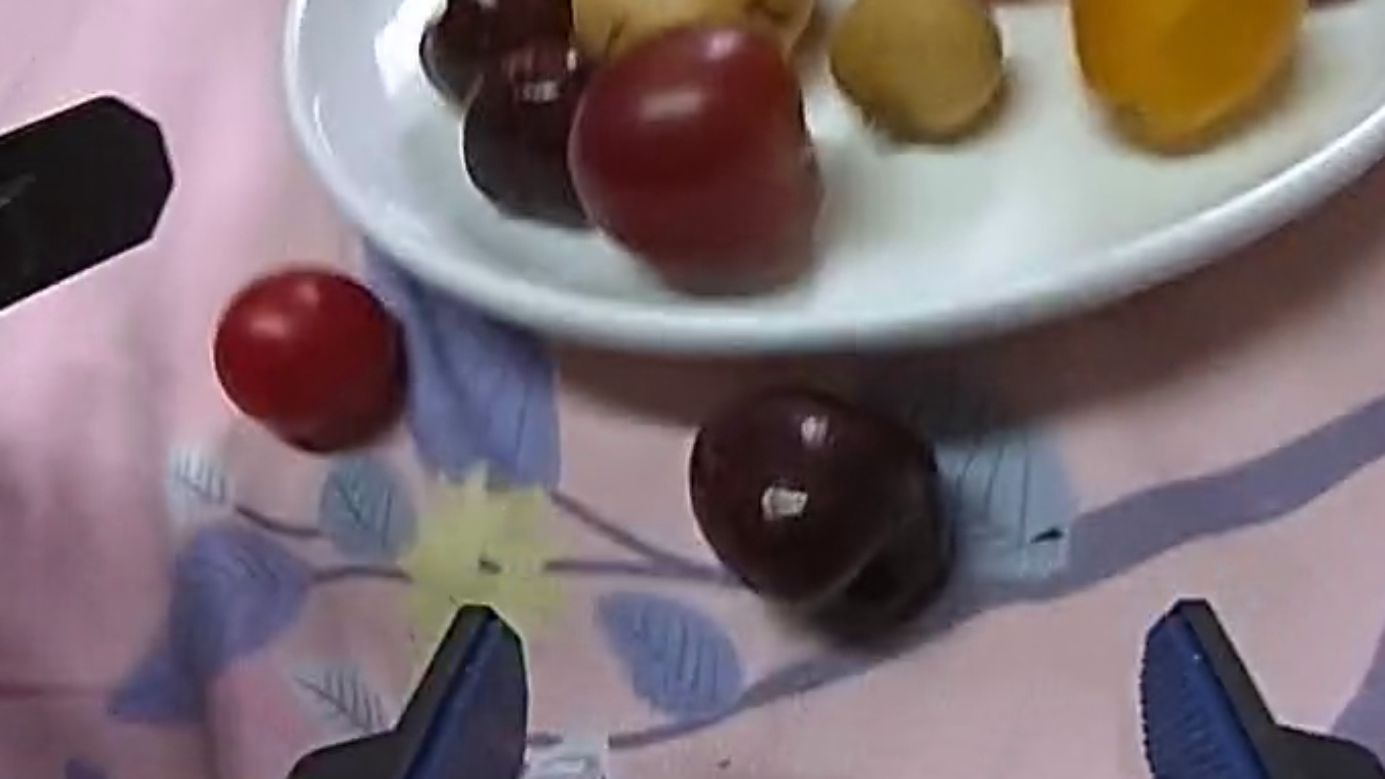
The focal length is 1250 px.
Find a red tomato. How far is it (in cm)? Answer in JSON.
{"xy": [308, 354], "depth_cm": 19.9}
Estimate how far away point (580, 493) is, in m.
0.196
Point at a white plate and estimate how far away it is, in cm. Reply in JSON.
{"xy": [1042, 218], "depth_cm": 20.2}
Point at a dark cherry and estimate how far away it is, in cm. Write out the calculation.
Location: (816, 503)
Edge pixels: (697, 434), (948, 573)
Size in pixels = sqrt((948 - 697)^2 + (573 - 434)^2) = 287 px
True size: about 3.9 cm
Distance from the camera = focal length * true size / size in pixels = 1250 * 3.9 / 287 = 17.0 cm
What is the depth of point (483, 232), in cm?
21.8
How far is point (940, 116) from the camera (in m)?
0.209
